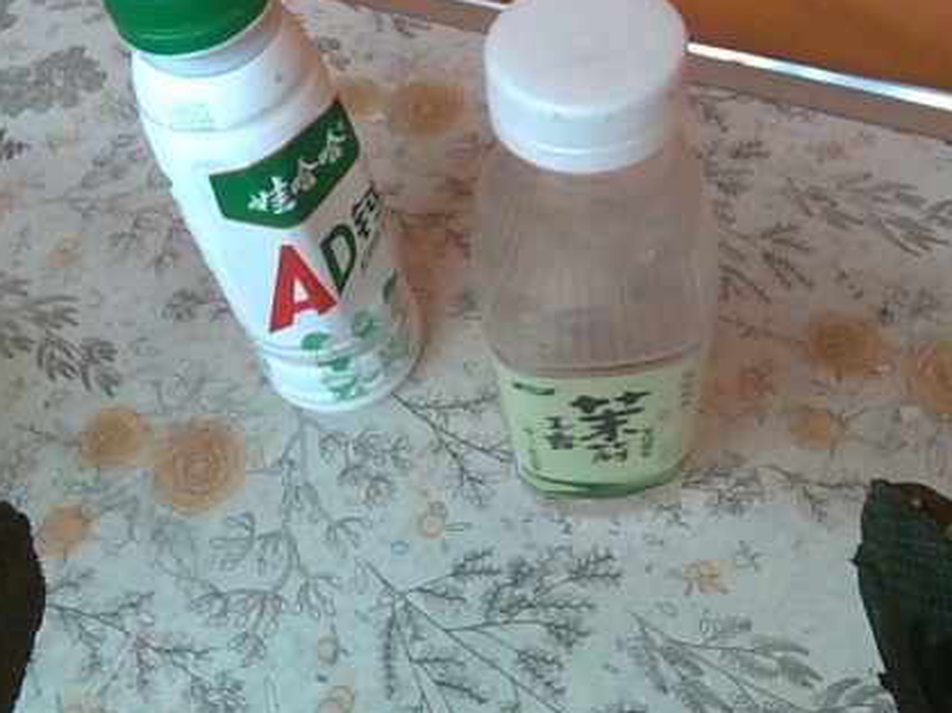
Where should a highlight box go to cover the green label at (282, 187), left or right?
Left.
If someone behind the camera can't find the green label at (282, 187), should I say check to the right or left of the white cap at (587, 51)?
Left.
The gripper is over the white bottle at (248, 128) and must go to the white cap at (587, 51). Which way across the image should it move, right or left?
Right.
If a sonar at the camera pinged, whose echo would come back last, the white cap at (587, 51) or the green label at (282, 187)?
The green label.
